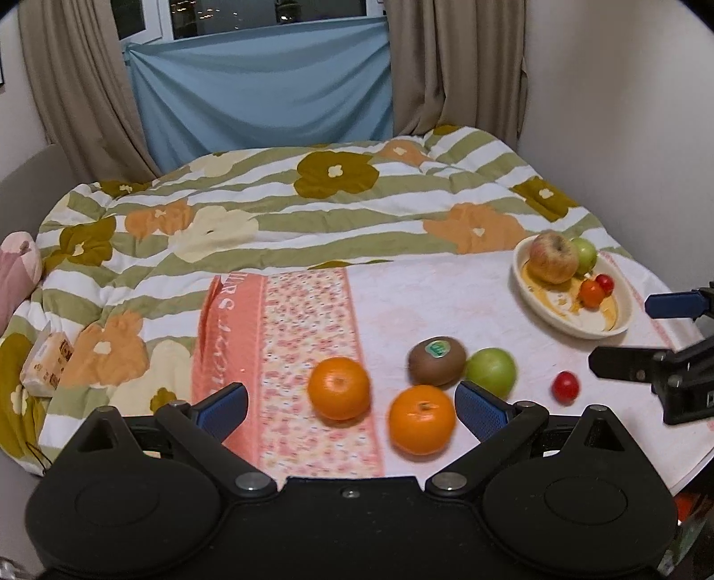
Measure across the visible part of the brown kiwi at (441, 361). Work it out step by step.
True size: about 5.8 cm
Endpoints: (407, 361), (466, 361)
Apparent size = 466 - 407 = 59 px
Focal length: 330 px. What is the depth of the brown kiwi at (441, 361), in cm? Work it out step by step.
Distance = focal length * true size / apparent size = 330 * 5.8 / 59 = 32.4 cm
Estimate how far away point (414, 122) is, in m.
1.233
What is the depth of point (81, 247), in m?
0.748
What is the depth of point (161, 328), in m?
0.658
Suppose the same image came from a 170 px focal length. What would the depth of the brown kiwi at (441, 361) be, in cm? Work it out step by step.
Distance = focal length * true size / apparent size = 170 * 5.8 / 59 = 16.7 cm
